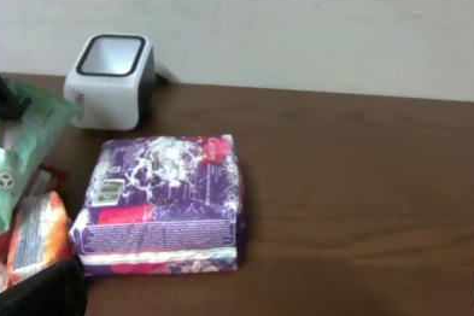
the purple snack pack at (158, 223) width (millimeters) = 112
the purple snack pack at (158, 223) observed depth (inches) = 10.6
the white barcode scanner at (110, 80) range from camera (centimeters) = 45.5
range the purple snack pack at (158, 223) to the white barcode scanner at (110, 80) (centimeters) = 25.3
